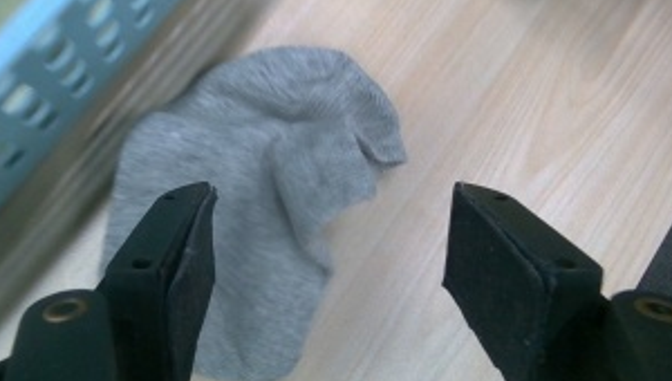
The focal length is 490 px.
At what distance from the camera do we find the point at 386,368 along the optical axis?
0.632 feet

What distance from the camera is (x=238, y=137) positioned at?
163 millimetres

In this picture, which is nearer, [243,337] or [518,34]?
[243,337]

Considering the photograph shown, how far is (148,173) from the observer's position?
15.6 cm

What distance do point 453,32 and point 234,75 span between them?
98 mm

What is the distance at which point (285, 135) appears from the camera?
0.165 m

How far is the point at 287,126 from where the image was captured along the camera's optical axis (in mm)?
169

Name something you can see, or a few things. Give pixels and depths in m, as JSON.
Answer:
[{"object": "grey sock", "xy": [267, 175], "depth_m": 0.162}]

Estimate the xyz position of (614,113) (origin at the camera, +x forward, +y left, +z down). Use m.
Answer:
(0.230, -0.123, -0.035)

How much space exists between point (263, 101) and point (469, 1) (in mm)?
105

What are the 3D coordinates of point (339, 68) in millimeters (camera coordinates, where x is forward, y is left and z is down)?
(172, -1, -43)

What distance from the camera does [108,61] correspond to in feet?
0.489

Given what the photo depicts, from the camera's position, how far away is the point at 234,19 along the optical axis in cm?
18.1

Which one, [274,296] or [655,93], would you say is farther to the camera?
[655,93]

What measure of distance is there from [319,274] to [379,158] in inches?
1.94

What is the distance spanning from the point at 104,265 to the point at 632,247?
0.220 metres

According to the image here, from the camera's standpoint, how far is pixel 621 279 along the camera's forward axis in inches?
8.88
